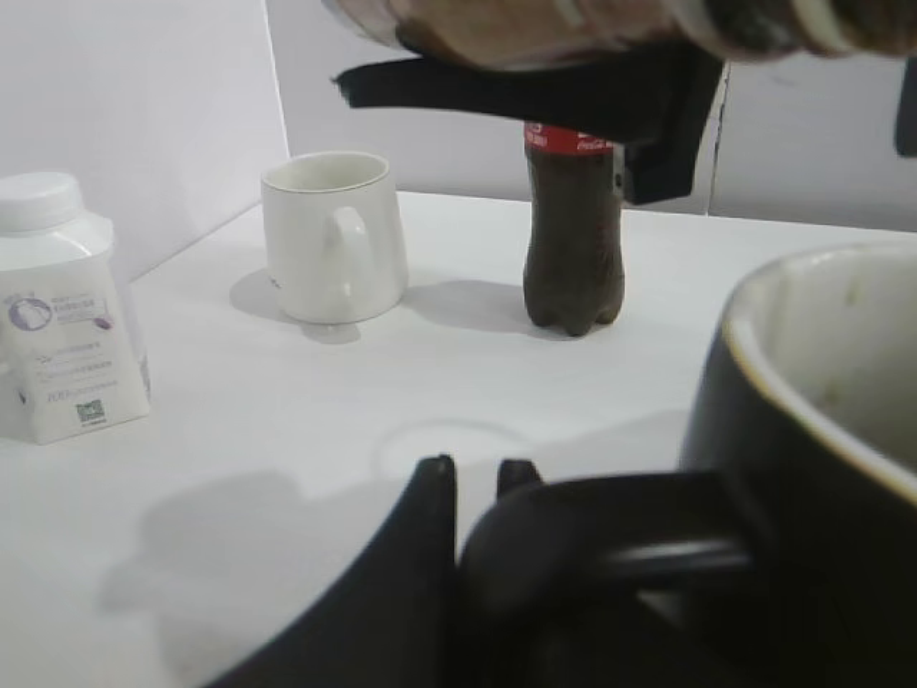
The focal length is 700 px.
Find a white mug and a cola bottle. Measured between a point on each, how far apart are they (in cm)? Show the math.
White mug: at (333, 237), depth ≈ 41.2 cm
Cola bottle: at (573, 231), depth ≈ 39.4 cm
Gap across the image ≈ 13.8 cm
Depth gap = 41.2 - 39.4 = 1.8 cm
Straight-line distance = √(gap across the image² + depth gap²) = √(13.8² + 1.8²) = 13.9 cm
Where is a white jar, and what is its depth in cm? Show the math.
Position in the image: (58, 323)
Opposite edges: (74, 178), (74, 436)
Span in pixels = 436 - 178 = 258 px
True span ≈ 12.6 cm
Distance from the camera = focal length × true span / span in pixels = 700 × 12.6 / 258 = 34.2 cm
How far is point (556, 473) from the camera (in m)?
0.321
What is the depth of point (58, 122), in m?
0.440
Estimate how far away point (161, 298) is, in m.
0.483
